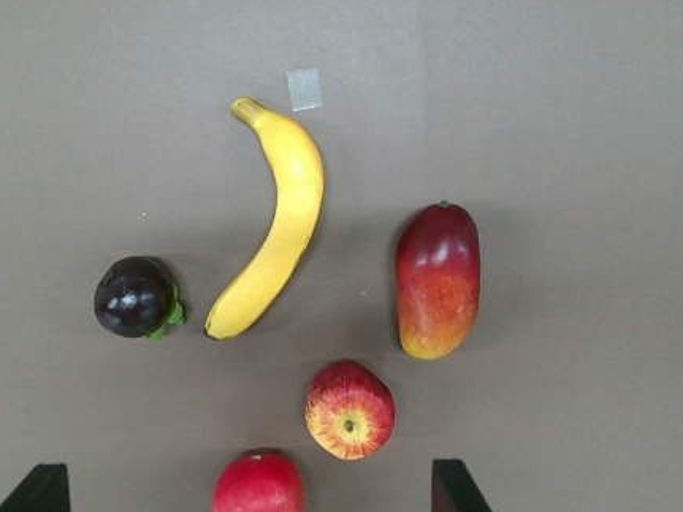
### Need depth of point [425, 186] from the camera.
The depth is 49 cm.

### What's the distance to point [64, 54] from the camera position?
46 cm or so.

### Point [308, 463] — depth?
The depth is 54 cm.

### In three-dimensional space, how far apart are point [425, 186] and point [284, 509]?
Best guess: 28 cm.

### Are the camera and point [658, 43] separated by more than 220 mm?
Yes

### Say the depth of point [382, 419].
47 cm.

